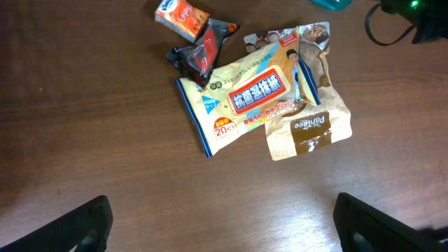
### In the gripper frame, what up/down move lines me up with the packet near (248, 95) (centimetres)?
down by 4.2

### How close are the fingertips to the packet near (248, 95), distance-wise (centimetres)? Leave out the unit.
27.8

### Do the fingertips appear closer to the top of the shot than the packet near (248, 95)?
no

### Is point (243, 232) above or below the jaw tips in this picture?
below

